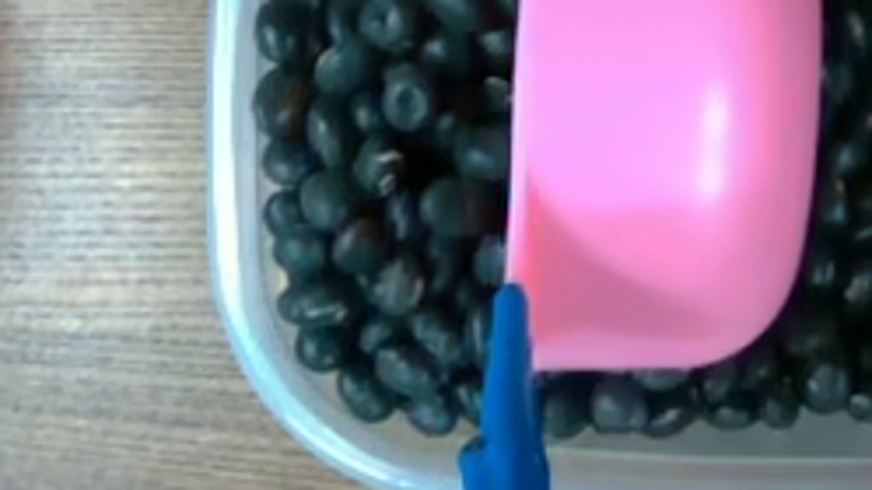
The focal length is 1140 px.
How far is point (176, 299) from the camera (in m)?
0.26
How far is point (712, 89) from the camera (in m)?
0.14
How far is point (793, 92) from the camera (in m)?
0.14
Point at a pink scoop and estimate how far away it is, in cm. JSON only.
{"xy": [670, 106], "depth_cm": 13.7}
